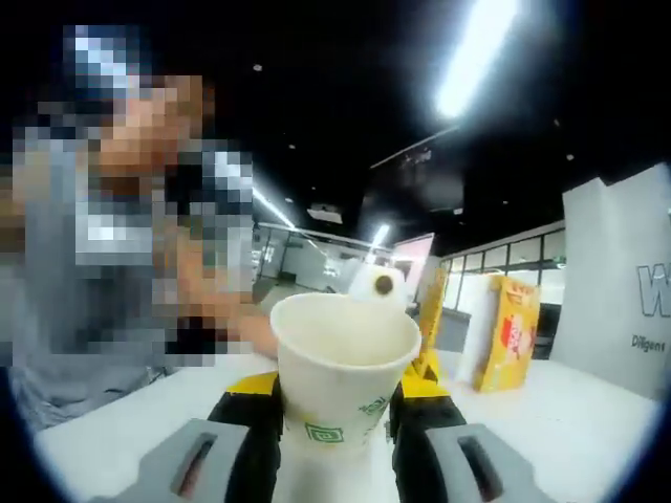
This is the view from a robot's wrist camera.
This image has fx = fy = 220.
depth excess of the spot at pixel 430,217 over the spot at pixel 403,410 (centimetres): 60.9
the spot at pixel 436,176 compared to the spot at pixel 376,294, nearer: spot at pixel 376,294
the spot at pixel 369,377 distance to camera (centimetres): 6.4
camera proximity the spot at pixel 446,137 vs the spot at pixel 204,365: spot at pixel 204,365
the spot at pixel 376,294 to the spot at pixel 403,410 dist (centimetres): 17.8
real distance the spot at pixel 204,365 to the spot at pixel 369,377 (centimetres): 29.2
